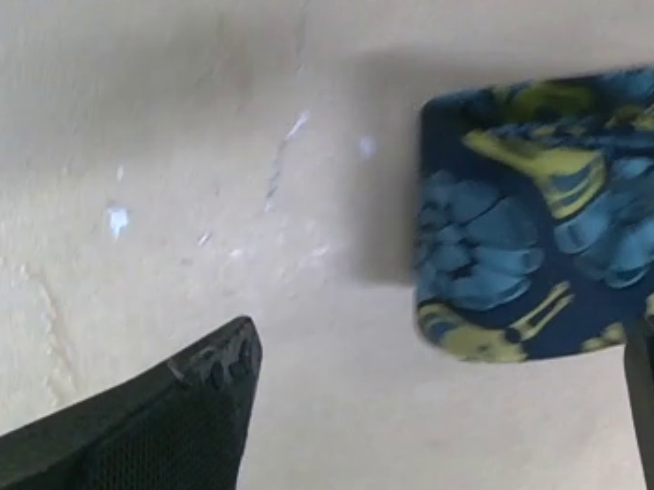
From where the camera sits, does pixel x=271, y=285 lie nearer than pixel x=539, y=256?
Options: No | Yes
No
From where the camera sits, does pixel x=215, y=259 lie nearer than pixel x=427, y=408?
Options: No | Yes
Yes
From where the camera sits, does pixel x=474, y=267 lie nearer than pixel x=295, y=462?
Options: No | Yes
Yes
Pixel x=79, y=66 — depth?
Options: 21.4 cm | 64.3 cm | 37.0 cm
21.4 cm
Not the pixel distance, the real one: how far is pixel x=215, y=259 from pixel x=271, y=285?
1.8 cm
